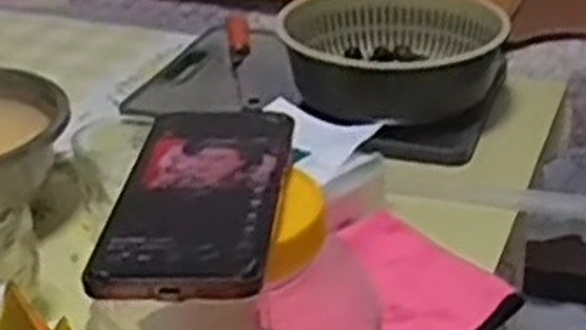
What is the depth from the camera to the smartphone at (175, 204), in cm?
48.4
